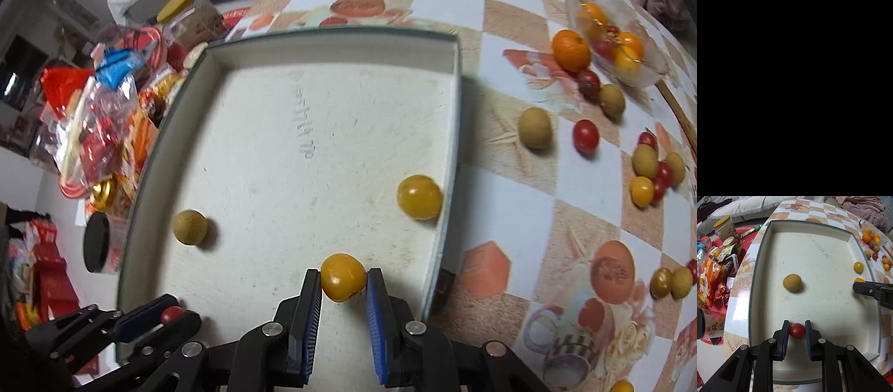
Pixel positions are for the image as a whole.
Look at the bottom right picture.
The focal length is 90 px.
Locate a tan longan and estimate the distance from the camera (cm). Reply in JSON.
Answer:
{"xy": [792, 282], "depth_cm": 12.4}

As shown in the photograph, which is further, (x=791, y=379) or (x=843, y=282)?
(x=843, y=282)

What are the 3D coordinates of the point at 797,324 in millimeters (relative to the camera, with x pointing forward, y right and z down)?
(112, 3, 39)

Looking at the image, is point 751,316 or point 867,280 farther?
point 867,280

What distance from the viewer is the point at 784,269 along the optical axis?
0.506ft

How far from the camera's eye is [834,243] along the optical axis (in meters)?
0.189

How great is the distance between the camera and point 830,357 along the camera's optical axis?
53 mm

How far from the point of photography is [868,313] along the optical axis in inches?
5.63

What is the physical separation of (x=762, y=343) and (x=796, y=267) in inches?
5.06

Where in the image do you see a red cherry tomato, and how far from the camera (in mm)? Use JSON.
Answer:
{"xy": [797, 331], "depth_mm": 107}

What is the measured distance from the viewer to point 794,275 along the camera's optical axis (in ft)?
0.417

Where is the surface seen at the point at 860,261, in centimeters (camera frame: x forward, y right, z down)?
(16.2, 14.7, -7.7)

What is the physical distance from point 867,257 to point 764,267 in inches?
10.21

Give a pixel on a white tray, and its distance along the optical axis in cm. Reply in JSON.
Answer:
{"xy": [772, 241], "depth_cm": 17.5}

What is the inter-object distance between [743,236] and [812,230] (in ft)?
1.580

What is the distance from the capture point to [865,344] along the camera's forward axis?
124mm

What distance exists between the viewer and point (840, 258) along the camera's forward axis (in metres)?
0.174

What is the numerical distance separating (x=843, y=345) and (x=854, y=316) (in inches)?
2.12

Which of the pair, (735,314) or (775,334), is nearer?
(775,334)

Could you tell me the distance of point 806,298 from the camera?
14.2 centimetres
